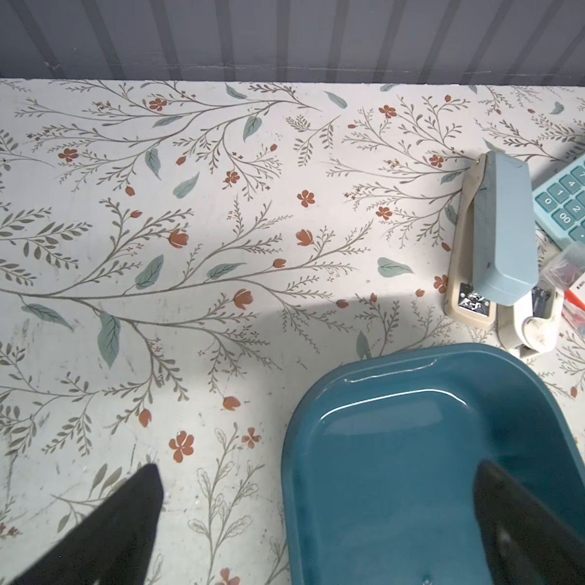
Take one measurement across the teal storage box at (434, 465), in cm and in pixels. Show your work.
Physical span ~ 16.6 cm
Endpoints: (281, 474), (582, 458)
Apparent span = sqrt((582 - 281)**2 + (474 - 458)**2) = 301 px
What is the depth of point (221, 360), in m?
0.242
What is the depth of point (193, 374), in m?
0.236
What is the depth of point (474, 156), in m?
0.351
